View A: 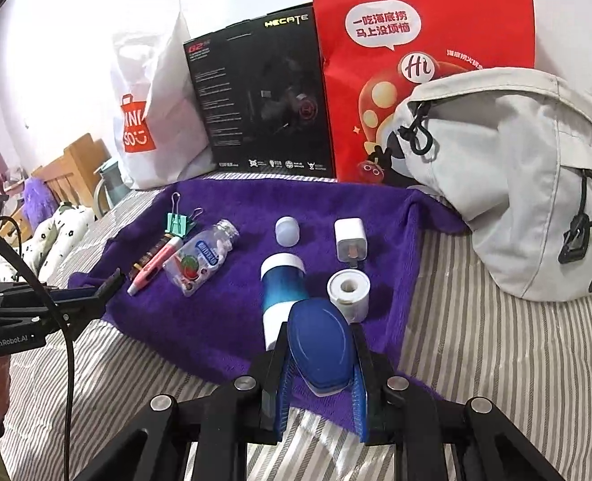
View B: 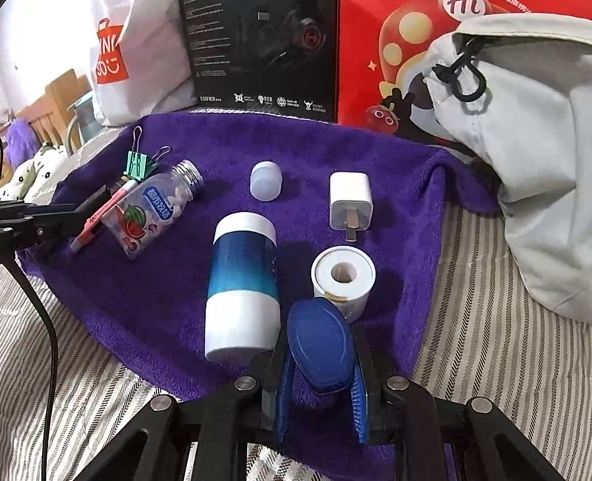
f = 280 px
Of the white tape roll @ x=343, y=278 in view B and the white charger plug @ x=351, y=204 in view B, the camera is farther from the white charger plug.
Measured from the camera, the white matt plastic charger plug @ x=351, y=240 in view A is 0.23 metres away.
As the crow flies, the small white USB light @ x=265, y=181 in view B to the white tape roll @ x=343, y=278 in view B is 0.10 metres.
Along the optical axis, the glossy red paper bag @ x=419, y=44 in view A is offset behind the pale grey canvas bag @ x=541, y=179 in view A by 0.07 metres.
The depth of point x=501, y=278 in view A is 0.18 metres.
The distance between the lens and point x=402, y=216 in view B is 0.18 metres.
